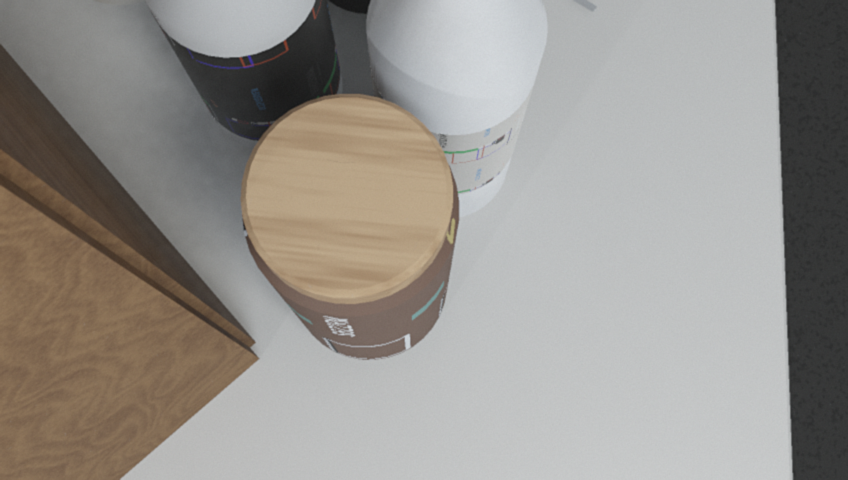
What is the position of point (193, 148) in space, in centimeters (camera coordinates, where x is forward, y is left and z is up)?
(44.5, 10.9, 4.3)

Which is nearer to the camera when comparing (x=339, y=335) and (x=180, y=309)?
(x=180, y=309)

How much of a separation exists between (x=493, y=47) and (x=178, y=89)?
8.63 inches

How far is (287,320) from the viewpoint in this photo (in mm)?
426

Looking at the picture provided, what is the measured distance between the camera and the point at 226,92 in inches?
14.78

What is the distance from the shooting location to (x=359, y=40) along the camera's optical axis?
0.458m

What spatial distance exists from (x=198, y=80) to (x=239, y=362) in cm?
11.9

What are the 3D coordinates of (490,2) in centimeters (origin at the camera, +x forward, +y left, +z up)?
(26.6, -1.9, 6.7)

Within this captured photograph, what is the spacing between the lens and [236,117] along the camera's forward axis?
40.4 centimetres

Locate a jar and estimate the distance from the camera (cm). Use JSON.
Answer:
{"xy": [353, 222], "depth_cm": 28.0}

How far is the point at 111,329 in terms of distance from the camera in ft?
0.833

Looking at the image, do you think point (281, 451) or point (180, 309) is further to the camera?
point (281, 451)

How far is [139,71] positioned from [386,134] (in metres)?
0.215

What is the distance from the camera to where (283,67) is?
362 mm

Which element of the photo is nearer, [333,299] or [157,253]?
[333,299]

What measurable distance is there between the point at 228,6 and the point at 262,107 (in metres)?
0.077

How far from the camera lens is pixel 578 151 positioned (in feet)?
1.462

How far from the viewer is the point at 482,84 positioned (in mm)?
294
